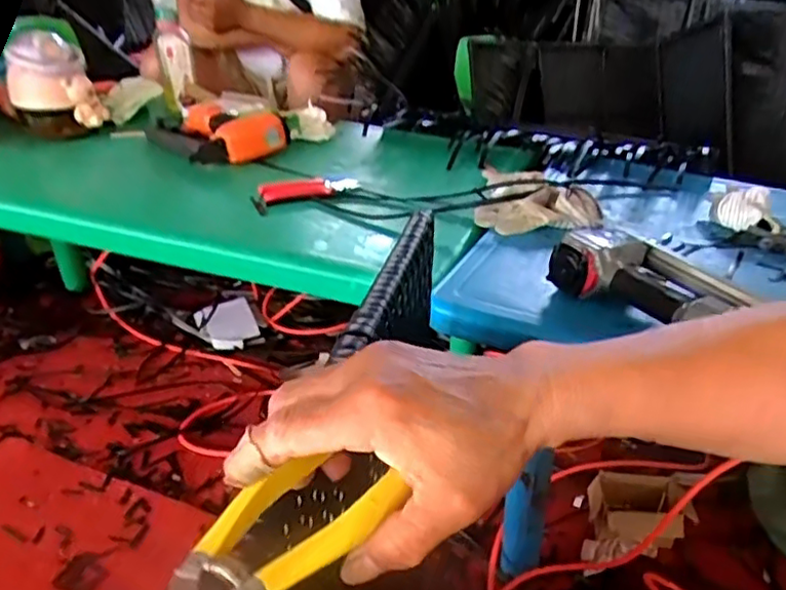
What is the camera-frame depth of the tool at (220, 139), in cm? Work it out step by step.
Edge pixels: (145, 133), (289, 133)
True span across the line of sight: about 23.5 cm
Span in the image = 289 - 145 = 144 px
Focal length: about 650 px
Depth = focal length * true span / span in the image = 650 * 23.5 / 144 = 106.1 cm
